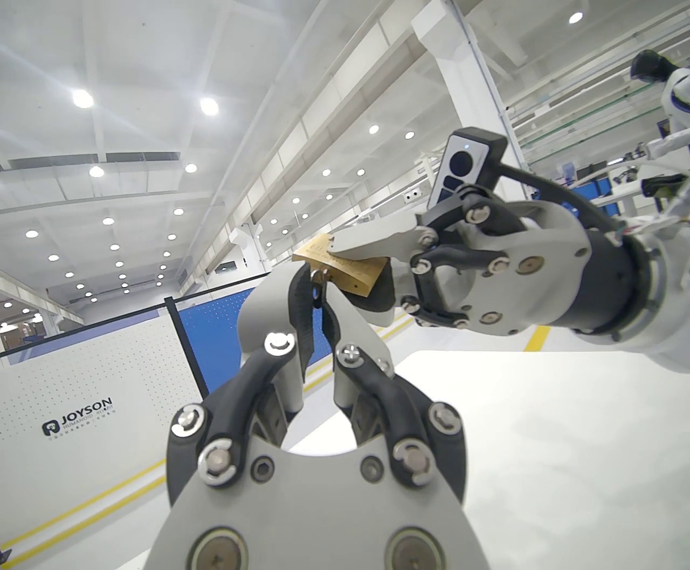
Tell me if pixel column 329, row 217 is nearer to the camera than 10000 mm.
Yep

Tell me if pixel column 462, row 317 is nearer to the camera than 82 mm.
Nope

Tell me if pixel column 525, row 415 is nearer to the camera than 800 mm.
Yep

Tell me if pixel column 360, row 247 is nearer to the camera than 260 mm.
Yep

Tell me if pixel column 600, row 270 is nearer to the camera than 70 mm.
Nope

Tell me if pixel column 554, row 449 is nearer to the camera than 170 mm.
Nope

